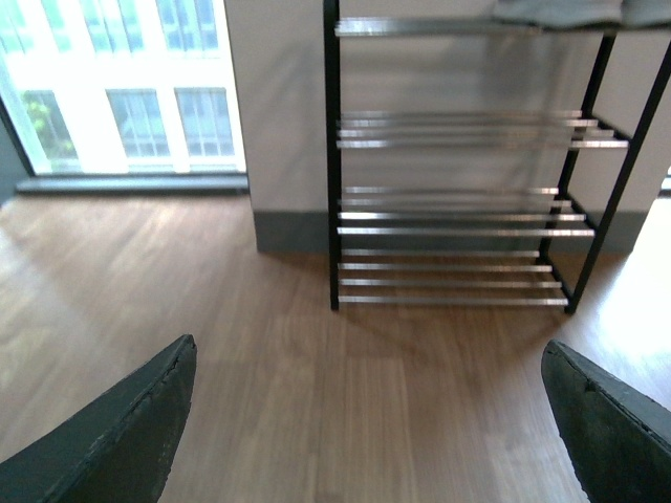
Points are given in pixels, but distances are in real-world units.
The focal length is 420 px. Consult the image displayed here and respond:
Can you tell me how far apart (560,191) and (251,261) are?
74.6 cm

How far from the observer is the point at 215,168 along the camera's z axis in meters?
1.52

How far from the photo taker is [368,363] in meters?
0.76

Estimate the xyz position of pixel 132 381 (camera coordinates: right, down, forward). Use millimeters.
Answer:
(-39, 24, 79)

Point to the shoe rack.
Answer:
[451, 216]

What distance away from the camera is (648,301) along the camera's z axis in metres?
0.90

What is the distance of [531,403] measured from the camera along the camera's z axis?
2.234 feet

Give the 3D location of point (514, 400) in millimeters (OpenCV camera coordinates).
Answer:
(295, 238, 685)

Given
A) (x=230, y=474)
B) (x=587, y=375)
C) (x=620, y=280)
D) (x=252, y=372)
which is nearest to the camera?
(x=587, y=375)

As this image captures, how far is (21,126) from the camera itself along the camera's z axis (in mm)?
1447

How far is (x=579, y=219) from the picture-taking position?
93.5 cm

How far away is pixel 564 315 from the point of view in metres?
0.85

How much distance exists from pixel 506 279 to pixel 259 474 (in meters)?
0.67

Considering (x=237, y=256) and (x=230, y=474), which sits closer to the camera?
(x=230, y=474)

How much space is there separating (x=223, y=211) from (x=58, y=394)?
2.272 feet

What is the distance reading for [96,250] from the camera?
1.11 m

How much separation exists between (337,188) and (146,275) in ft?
1.78

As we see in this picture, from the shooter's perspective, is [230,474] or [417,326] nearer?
[230,474]
